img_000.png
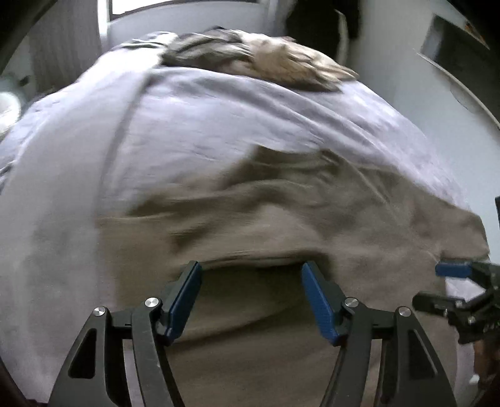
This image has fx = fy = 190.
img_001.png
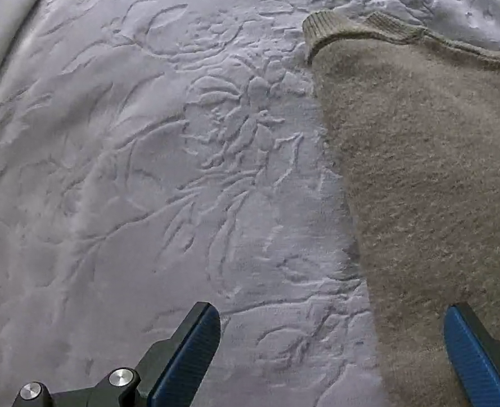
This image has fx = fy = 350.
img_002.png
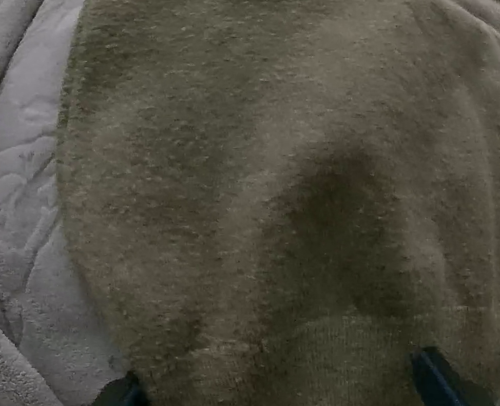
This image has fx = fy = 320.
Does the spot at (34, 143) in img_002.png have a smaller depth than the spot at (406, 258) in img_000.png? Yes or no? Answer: yes
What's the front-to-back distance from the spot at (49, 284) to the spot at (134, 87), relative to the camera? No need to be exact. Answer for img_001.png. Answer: roughly 4 cm
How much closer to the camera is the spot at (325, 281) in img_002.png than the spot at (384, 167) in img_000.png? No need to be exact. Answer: 17 cm
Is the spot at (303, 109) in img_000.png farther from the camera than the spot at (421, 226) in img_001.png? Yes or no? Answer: yes
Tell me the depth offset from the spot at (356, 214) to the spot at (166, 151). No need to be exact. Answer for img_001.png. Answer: roughly 3 cm
